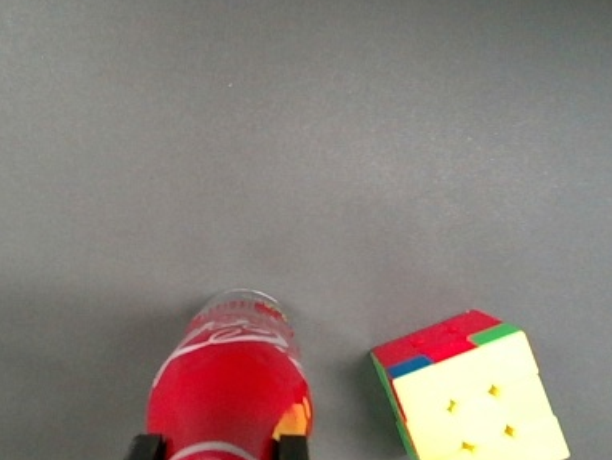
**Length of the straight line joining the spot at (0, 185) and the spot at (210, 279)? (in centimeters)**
Close to 10.9 cm.

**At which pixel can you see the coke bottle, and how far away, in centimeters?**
(221, 427), 14.4 cm

